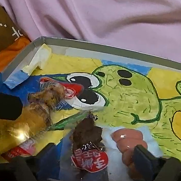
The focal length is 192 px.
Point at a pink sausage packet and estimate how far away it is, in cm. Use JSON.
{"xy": [126, 139], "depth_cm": 18.3}
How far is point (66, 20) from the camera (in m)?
0.32
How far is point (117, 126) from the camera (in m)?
0.21
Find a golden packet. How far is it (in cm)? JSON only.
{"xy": [3, 130], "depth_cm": 14.6}
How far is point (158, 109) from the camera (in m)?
0.26
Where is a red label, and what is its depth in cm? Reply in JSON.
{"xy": [89, 153], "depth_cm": 15.3}
